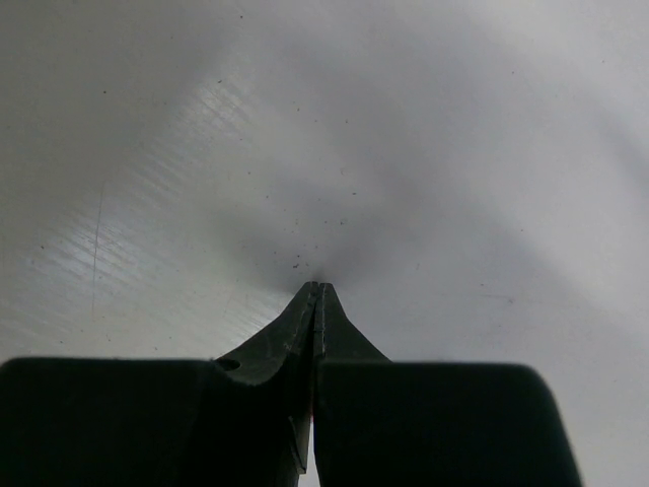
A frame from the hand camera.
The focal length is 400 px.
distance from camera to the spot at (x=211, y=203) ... 0.132 m
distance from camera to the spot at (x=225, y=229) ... 0.136 m
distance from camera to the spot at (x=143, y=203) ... 0.129 m
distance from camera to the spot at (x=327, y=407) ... 0.032 m
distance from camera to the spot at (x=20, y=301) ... 0.136 m
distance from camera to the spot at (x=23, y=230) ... 0.127 m
